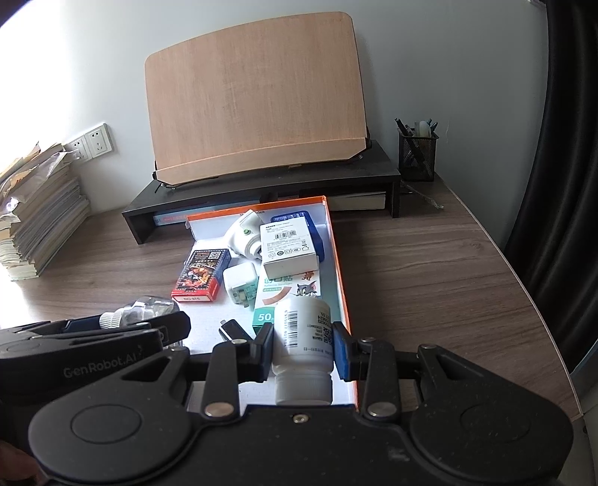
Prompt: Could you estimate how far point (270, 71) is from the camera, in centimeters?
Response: I'd say 38.0 centimeters.

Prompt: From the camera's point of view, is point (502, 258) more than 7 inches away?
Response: yep

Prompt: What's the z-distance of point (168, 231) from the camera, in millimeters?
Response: I'd say 505 millimeters.

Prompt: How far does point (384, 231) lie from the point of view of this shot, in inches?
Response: It's about 16.1 inches away.

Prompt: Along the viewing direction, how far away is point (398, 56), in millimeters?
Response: I'd say 427 millimeters.

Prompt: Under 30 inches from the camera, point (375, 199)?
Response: yep

